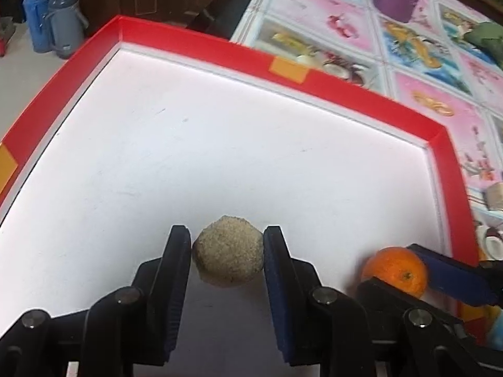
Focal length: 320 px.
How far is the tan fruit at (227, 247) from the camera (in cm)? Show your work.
True size ≈ 2.7 cm
Endpoints: (227, 215), (227, 286)
Apparent size = 286 − 215 = 71 px
Distance from the camera = focal length × true size / apparent size = 320 × 2.7 / 71 = 12.2 cm
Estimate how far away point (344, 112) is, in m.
0.22
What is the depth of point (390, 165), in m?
0.20
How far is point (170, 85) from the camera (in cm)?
20.6
